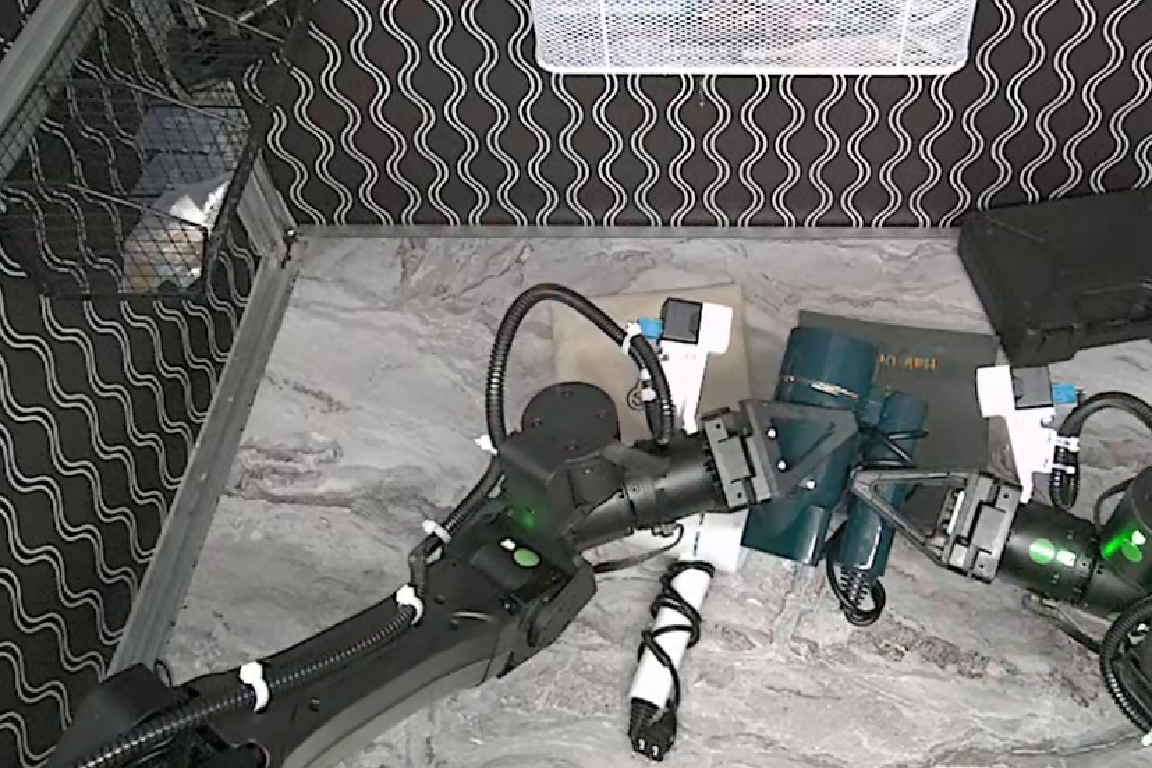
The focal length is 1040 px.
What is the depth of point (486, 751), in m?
0.863
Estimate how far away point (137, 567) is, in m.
0.991
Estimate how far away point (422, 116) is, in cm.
115.1
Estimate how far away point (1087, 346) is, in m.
1.091
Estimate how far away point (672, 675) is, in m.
0.869
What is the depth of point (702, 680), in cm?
89.7
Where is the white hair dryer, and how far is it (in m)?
(652, 715), 0.860 m
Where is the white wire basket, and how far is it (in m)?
(587, 9), 0.886 m
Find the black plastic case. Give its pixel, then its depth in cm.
(1073, 272), 111.8 cm
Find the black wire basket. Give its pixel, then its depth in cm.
(153, 74), 102.0 cm
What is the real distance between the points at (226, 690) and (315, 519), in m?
0.545
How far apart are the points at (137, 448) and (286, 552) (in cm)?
17.4
